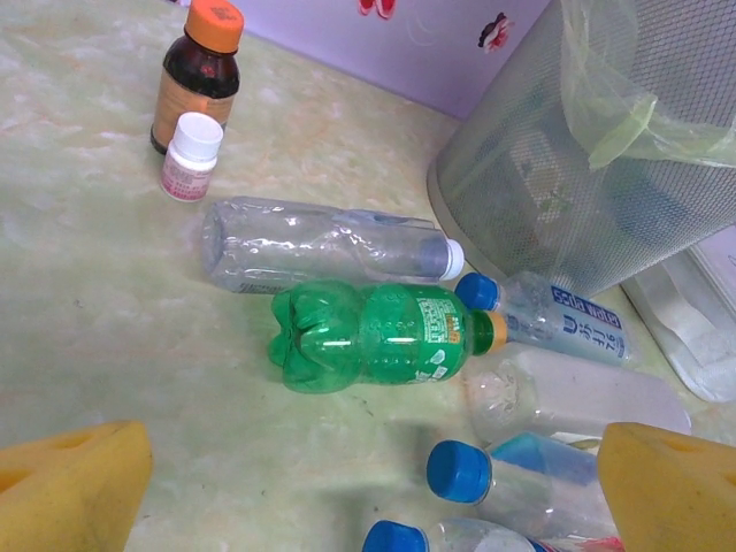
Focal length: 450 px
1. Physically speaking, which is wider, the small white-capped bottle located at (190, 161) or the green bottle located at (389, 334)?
The green bottle.
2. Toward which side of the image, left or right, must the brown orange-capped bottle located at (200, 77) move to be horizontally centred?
Right.
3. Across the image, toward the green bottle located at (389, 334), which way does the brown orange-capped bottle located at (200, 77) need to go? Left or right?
Right.
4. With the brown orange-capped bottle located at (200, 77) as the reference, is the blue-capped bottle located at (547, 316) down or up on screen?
Down.
